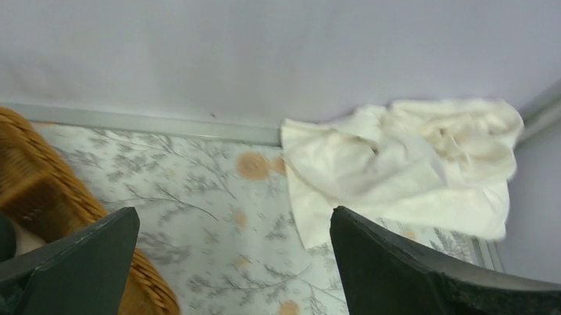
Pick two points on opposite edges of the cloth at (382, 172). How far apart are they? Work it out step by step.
Actual span ≈ 25.3 cm
Opposite edges: (288, 177), (515, 167)
Span in the image = sqrt((515 - 288)^2 + (177 - 167)^2) = 227 px
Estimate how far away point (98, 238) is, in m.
0.108
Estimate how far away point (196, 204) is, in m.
0.373
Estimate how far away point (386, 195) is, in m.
0.318
